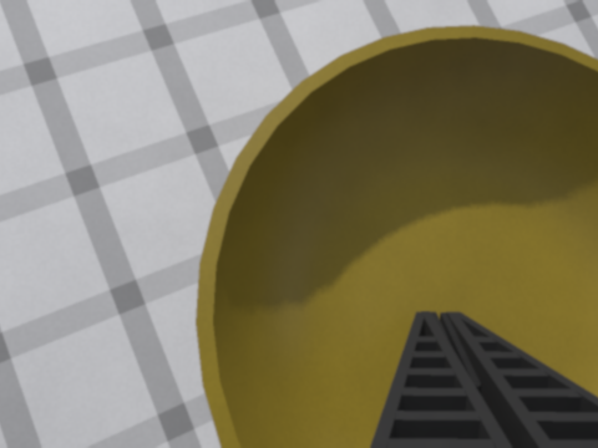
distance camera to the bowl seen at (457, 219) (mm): 140
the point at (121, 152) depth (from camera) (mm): 135
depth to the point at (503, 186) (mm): 143
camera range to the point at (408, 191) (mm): 139
